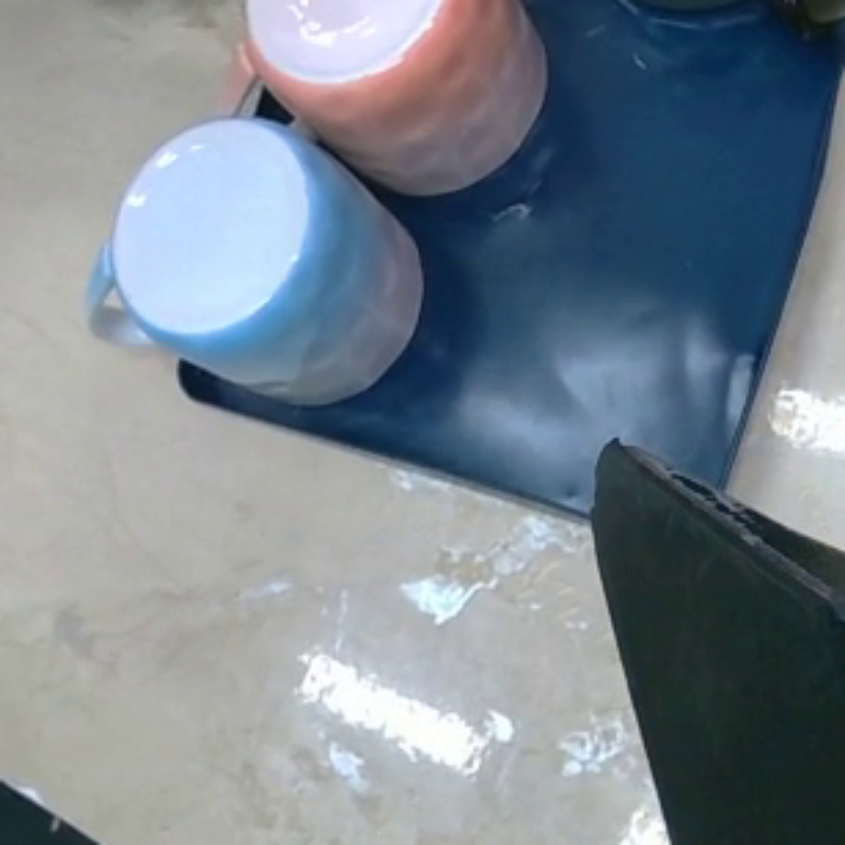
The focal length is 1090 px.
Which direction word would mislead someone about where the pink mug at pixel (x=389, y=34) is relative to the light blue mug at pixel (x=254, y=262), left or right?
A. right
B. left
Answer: B
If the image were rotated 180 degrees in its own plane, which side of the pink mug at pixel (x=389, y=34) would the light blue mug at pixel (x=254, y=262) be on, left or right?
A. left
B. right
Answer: B
